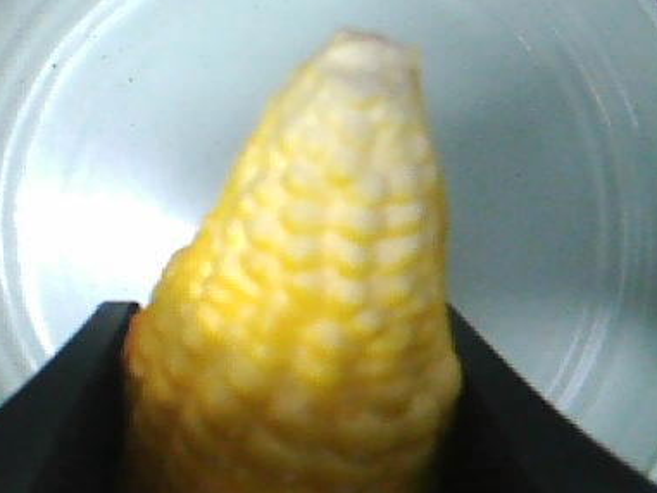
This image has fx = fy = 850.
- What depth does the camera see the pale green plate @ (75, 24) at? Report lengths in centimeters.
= 20.2
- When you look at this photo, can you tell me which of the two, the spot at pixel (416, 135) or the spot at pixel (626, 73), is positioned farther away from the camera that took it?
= spot at pixel (626, 73)
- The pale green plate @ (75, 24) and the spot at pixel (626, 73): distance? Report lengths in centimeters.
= 13.0
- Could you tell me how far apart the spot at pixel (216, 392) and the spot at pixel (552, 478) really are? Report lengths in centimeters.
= 3.4
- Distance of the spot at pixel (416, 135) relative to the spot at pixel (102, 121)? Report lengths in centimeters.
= 14.1
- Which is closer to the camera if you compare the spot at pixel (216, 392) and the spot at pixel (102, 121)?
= spot at pixel (216, 392)
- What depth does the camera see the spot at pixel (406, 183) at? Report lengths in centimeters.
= 8.6
